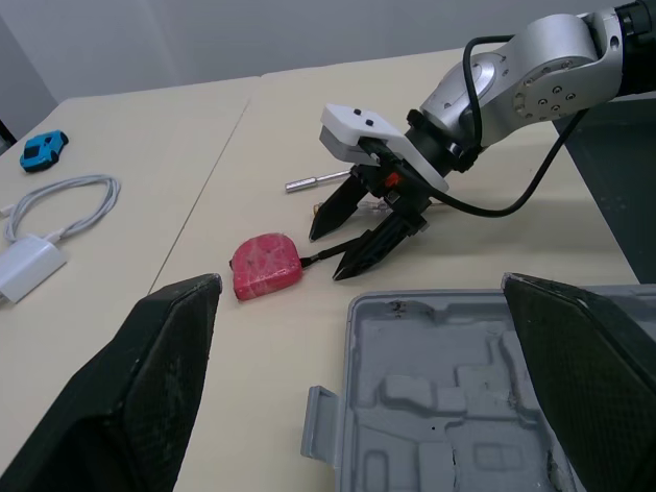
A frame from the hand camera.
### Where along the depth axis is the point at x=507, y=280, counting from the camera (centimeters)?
around 10.3 centimetres

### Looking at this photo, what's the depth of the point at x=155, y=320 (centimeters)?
around 7.0 centimetres

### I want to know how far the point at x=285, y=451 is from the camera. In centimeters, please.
around 24.3 centimetres

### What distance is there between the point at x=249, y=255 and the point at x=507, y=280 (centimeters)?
around 27.3 centimetres

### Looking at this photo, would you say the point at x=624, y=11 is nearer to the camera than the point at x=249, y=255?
yes

